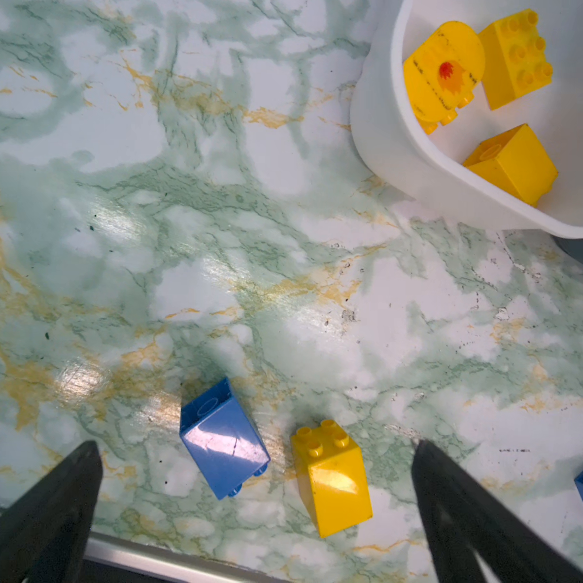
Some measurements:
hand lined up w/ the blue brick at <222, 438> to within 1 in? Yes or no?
No
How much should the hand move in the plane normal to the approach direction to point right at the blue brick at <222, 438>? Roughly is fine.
In the tool frame, pointing the fingers straight at the blue brick at <222, 438> calls for a shift of 1 cm to the left and 6 cm down.
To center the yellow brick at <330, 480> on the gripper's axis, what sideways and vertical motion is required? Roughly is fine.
It's 4 cm to the right and 9 cm down.
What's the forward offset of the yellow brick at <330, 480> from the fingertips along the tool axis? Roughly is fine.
5 cm.
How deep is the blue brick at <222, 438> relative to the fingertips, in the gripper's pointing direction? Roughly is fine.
That'd be 5 cm.
